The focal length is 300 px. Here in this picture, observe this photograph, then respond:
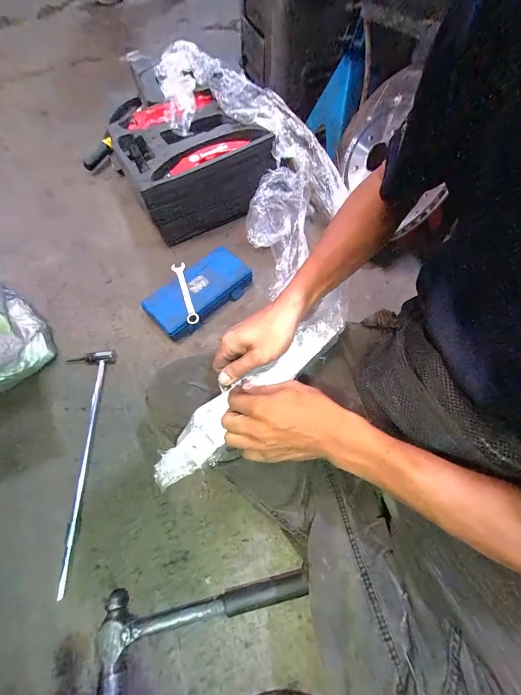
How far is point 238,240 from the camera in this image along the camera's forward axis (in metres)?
0.936

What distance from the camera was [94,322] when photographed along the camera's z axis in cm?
76.0

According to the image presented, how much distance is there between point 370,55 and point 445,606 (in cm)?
104.9

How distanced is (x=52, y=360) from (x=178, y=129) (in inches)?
28.04

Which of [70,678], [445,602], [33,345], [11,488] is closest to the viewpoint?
[445,602]

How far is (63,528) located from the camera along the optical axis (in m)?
0.583

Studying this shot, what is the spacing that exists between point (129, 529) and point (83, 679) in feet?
0.646

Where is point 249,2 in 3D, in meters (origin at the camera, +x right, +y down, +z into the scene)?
(-0.031, -0.982, 0.854)

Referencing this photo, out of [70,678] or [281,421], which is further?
[70,678]

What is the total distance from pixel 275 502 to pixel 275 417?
195 millimetres

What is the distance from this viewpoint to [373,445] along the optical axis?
28.9 cm

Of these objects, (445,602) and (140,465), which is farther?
(140,465)

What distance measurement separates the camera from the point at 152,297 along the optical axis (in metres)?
0.724

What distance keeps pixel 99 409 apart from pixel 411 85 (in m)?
0.999

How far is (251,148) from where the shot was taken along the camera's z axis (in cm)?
76.5

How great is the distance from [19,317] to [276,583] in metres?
0.774

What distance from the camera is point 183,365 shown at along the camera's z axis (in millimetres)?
446

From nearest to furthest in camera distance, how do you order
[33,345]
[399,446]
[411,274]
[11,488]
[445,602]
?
[399,446], [445,602], [11,488], [33,345], [411,274]

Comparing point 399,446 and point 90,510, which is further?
point 90,510

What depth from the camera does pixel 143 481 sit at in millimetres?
577

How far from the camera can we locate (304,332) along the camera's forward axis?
0.416 m

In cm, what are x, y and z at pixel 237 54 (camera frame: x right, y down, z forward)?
(-12.4, -157.4, 161.5)

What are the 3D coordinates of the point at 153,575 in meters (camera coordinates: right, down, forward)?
(-0.182, 0.389, 0.512)
